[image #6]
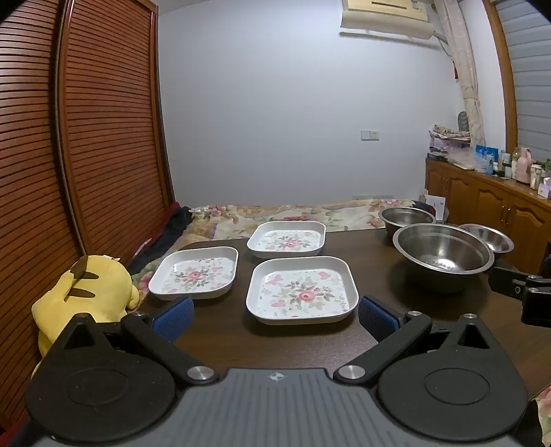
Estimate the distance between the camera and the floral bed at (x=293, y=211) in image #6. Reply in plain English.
Roughly 151.1 cm.

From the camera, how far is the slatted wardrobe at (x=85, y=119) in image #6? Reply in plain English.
The slatted wardrobe at (x=85, y=119) in image #6 sits about 64.7 cm away.

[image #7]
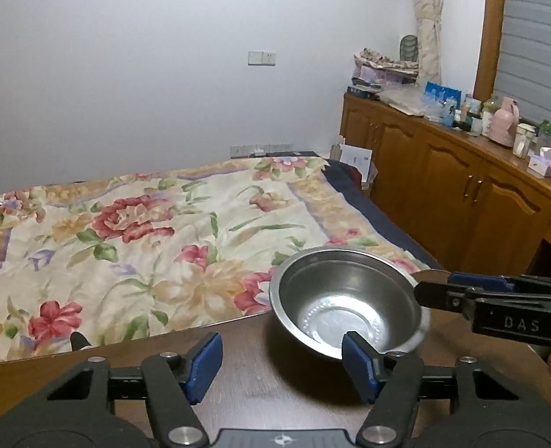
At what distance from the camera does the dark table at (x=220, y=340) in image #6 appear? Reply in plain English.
I'd estimate 28.7 cm.

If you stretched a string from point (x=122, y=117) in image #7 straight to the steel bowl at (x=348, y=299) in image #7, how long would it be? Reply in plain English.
I'd say 179.1 cm.

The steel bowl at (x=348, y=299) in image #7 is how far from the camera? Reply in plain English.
Roughly 28.7 cm.

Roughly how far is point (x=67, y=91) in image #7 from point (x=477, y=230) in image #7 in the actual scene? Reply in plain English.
roughly 215.6 cm

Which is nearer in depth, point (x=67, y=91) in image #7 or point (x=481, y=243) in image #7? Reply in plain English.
Point (x=481, y=243) in image #7, I think.

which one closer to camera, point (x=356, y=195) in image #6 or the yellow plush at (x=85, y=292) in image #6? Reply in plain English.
Pretty sure it's the yellow plush at (x=85, y=292) in image #6.

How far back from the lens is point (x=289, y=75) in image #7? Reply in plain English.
That's 187.8 cm.

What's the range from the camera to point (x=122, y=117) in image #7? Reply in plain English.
About 165.3 cm from the camera.

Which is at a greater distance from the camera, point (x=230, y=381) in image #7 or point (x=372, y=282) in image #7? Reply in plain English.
Point (x=372, y=282) in image #7 sits farther back.

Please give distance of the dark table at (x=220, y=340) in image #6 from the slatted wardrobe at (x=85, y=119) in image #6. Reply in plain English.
90.7 cm or so.

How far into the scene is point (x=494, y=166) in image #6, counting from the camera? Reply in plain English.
Somewhere near 127.7 cm.

